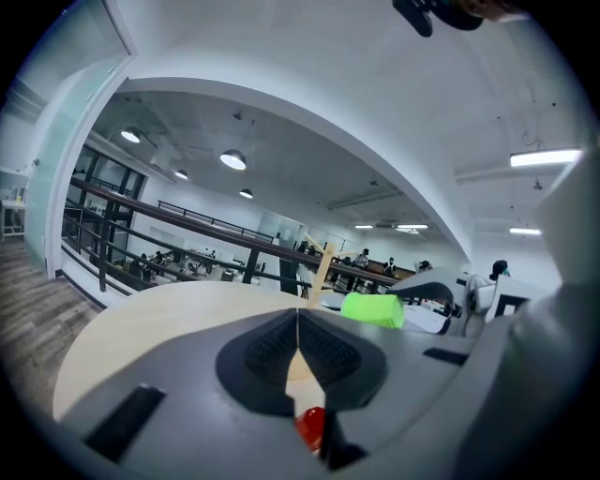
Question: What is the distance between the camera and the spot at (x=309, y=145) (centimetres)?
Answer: Somewhere near 305.8 cm.

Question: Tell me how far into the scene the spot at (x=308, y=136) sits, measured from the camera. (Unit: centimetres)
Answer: 275.9 cm or so.

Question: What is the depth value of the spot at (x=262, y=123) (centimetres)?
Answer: It's 259.0 cm away.

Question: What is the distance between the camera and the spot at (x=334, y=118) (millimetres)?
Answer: Depth: 1017 mm.

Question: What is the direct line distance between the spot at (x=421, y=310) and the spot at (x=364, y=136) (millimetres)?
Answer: About 1915 mm, straight-line.

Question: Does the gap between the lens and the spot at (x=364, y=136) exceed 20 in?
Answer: Yes

